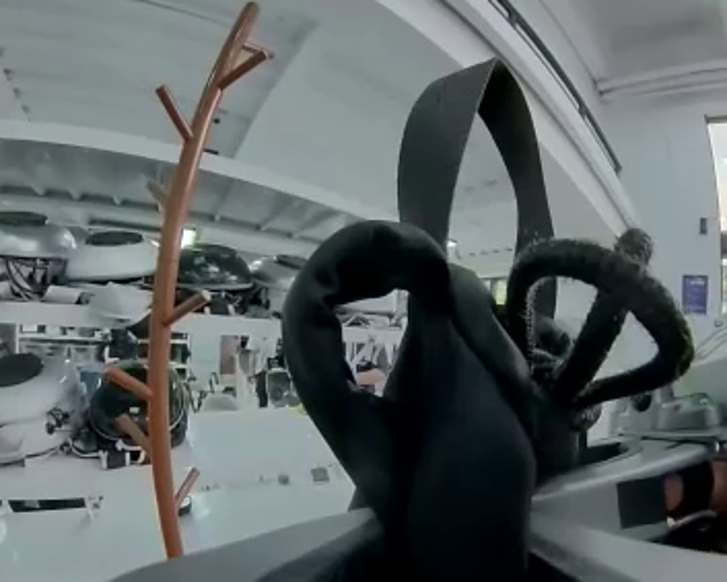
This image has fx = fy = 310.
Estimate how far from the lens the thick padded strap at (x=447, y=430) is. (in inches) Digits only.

3.2

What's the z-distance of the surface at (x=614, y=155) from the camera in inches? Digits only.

124.0

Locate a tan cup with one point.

not found

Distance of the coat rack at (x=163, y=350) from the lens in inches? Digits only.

18.9

